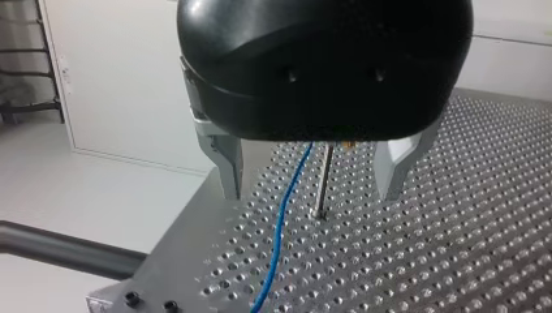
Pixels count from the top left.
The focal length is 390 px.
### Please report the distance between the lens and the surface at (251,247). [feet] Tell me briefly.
Around 1.2 feet.

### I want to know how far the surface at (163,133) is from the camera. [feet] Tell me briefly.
Close to 5.4 feet.

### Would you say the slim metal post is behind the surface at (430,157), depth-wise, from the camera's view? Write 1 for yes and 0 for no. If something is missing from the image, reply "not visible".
0

